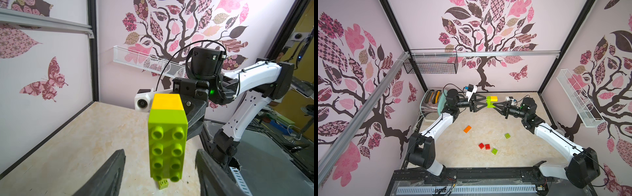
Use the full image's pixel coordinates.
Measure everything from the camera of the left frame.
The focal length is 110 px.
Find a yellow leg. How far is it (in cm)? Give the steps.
Location: (167, 101)
Edge pixels: (152, 101), (181, 101)
Apparent span = 181 - 152 = 29 px
Physical span ≈ 3.1 cm
Depth = focal length * physical span / apparent span = 110 * 3.1 / 29 = 11.8 cm
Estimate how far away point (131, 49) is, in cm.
69.6
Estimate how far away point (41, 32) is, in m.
0.411
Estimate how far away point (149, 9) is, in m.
0.619
